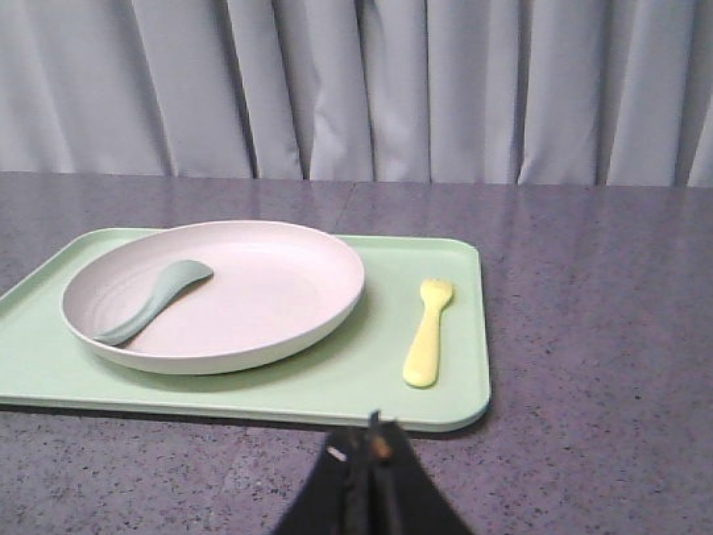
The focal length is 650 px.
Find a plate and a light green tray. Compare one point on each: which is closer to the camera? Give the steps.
Plate: pixel (285, 283), depth ~ 54.7 cm
Light green tray: pixel (16, 355), depth ~ 46.3 cm
Compare the depths: 46.3 < 54.7
Closer to the camera: light green tray
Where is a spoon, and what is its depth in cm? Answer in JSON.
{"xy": [182, 273], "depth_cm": 53.5}
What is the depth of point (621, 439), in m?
0.373
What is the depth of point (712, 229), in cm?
63.5
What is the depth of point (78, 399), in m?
0.396
